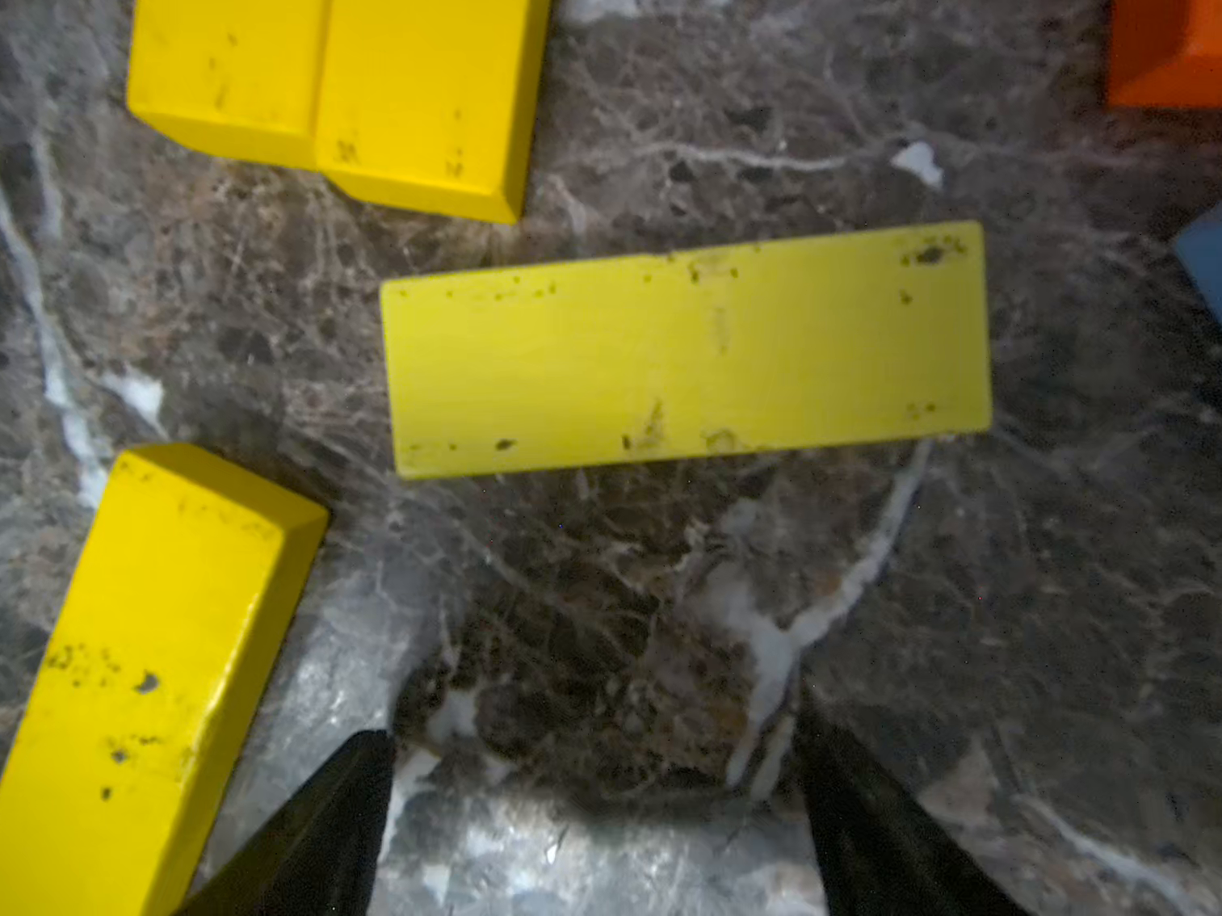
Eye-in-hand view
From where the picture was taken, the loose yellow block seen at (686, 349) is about 8.1 cm away.
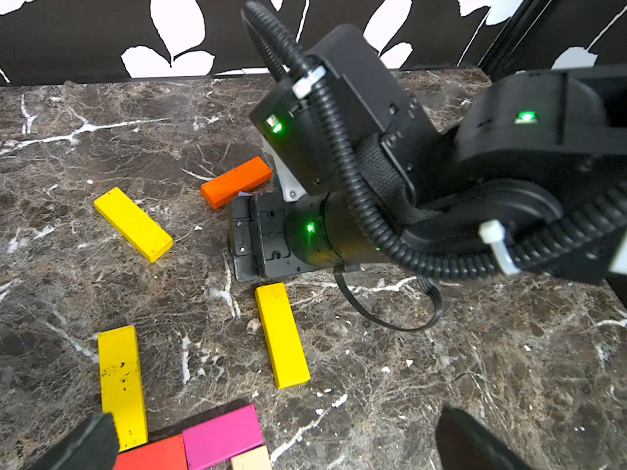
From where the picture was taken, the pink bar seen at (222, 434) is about 26.5 cm away.
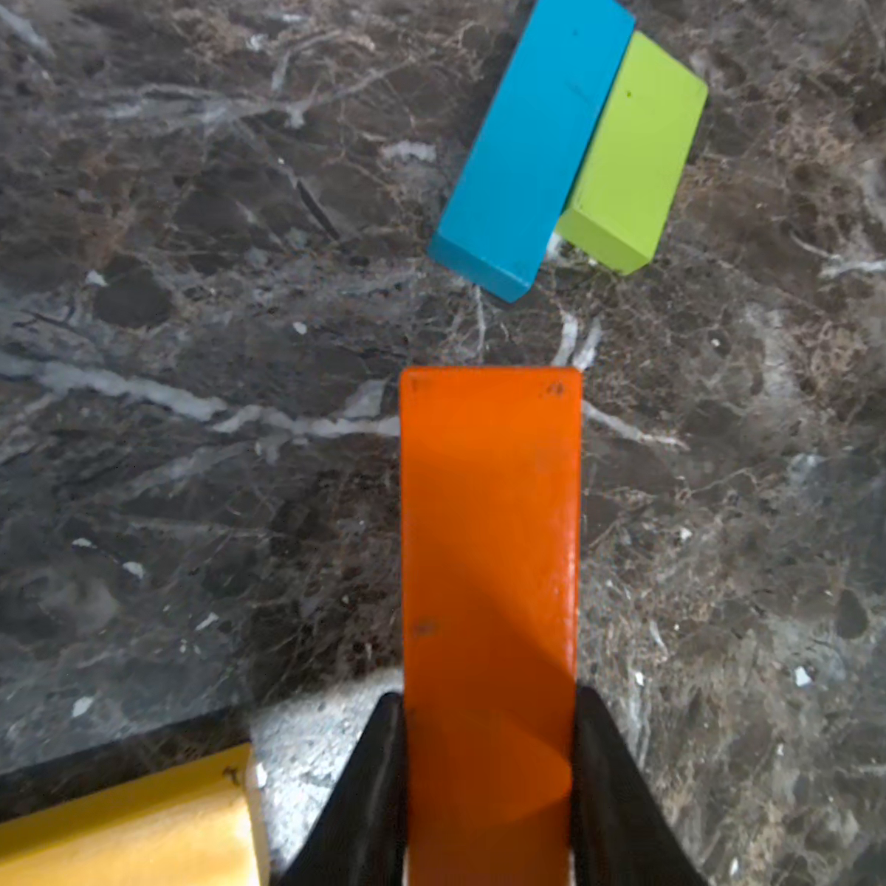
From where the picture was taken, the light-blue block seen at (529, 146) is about 13.8 cm away.
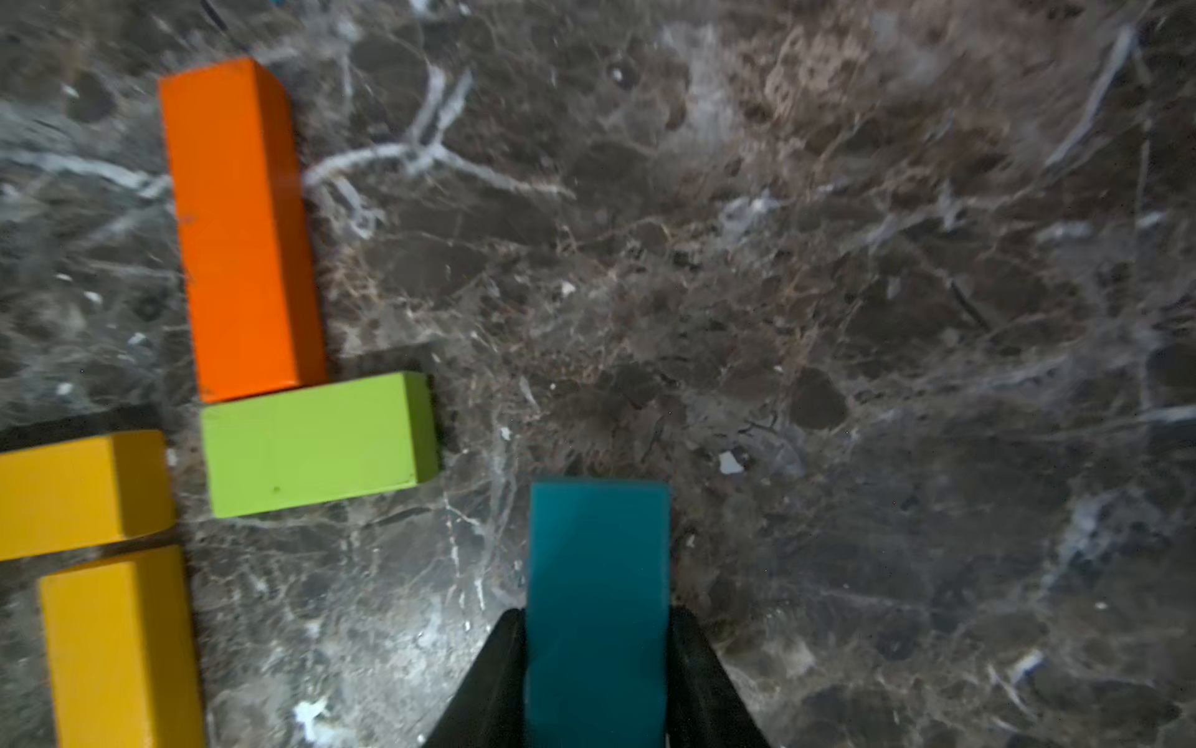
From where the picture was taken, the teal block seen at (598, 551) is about 8.6 cm away.
